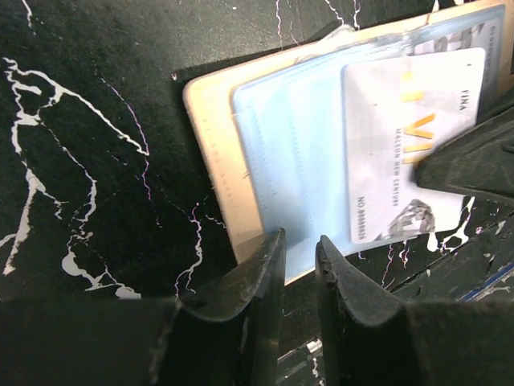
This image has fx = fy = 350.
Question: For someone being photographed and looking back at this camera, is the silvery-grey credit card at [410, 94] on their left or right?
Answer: Left

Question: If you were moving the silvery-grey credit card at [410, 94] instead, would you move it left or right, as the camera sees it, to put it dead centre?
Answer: Left

